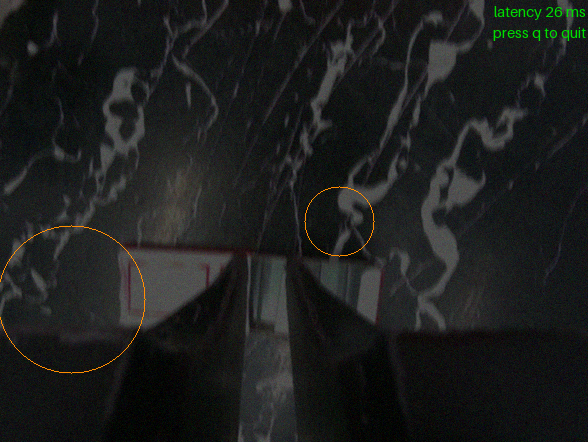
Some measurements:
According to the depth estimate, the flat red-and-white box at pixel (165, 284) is 19.6 cm from the camera.
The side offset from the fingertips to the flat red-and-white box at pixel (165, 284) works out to 5.2 cm left.
